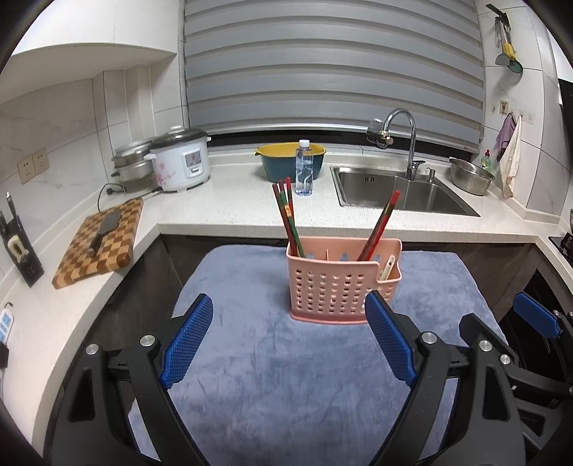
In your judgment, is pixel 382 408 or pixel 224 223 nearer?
pixel 382 408

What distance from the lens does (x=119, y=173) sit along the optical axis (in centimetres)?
75.6

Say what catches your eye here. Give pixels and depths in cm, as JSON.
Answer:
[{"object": "cleaver", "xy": [109, 223], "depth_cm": 54.6}, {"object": "pale utensil handle", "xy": [388, 267], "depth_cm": 35.4}, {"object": "steel bowl", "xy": [471, 175], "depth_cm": 73.3}, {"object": "white counter", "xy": [233, 204], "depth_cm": 67.5}, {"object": "blue-grey cloth mat", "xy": [287, 376], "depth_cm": 28.5}, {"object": "rice cooker", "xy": [179, 159], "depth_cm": 70.8}]

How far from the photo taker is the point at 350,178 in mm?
968

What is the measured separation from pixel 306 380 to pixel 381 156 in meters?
1.025

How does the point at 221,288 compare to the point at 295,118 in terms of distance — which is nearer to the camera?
the point at 221,288

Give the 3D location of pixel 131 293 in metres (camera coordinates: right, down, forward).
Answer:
(-0.429, 0.167, 0.484)

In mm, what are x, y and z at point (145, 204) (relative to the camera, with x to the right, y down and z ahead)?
(-546, -110, 724)

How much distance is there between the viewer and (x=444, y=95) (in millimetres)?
760

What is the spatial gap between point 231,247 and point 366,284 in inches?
14.89

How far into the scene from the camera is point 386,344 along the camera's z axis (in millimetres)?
86

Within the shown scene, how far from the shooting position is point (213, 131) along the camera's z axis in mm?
1015

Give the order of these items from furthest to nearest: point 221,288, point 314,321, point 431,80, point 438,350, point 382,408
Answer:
point 431,80
point 221,288
point 314,321
point 382,408
point 438,350

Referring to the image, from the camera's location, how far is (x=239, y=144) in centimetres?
109.1

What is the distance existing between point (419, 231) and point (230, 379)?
0.567 metres

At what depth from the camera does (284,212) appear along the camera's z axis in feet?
1.097

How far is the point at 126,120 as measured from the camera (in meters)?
0.819

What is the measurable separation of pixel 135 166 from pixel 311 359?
0.948 meters
